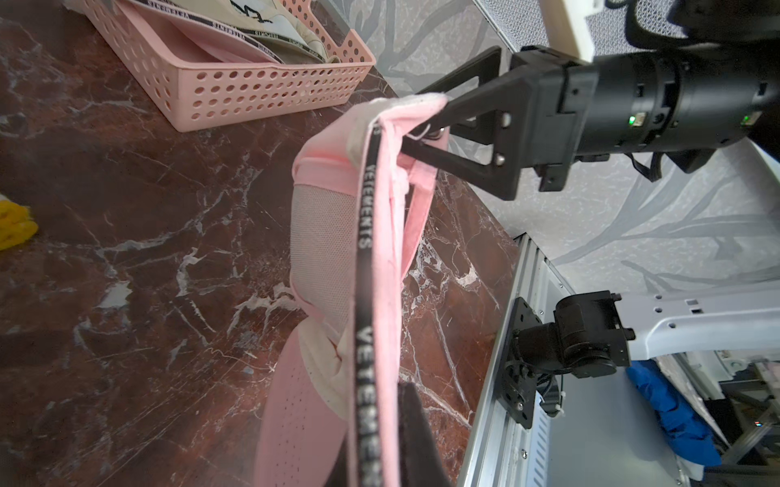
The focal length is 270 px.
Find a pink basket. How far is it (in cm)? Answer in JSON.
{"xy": [204, 95], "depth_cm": 25.8}
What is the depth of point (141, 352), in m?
0.194
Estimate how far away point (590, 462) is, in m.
0.432
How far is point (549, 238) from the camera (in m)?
0.656
